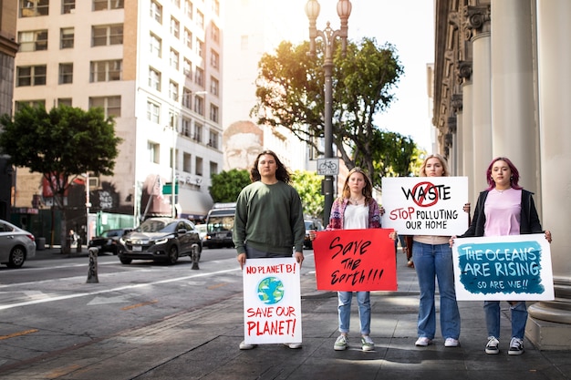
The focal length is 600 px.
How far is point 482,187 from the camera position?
13195 mm

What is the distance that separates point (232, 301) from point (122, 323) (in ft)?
8.59

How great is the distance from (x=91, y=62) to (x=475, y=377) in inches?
1981

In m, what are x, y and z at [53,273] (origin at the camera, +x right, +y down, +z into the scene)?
(-6.75, 2.44, 17.50)

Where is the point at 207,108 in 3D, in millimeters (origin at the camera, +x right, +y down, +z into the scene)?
(-8410, -8754, 64875)

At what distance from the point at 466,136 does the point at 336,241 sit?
43.7ft

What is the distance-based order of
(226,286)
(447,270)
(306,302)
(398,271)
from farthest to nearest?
(398,271), (226,286), (306,302), (447,270)

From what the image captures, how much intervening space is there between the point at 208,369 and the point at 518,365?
8.96ft

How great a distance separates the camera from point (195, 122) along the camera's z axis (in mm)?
61938

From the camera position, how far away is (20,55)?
5138 cm

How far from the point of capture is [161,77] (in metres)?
53.6

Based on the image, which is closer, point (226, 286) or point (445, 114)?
point (226, 286)

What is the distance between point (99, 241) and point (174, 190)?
17.5m

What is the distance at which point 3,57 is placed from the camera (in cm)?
3231

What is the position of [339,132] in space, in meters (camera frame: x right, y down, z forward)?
(2.28, -2.41, 25.28)

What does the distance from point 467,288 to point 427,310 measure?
0.48m

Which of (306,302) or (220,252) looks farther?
(220,252)

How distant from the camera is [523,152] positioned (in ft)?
29.9

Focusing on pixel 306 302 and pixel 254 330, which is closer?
pixel 254 330

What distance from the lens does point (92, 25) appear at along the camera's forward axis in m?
50.4

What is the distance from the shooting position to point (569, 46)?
6.28 m

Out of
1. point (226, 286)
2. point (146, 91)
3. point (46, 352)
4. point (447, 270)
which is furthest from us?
point (146, 91)

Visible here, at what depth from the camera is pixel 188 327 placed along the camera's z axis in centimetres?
822
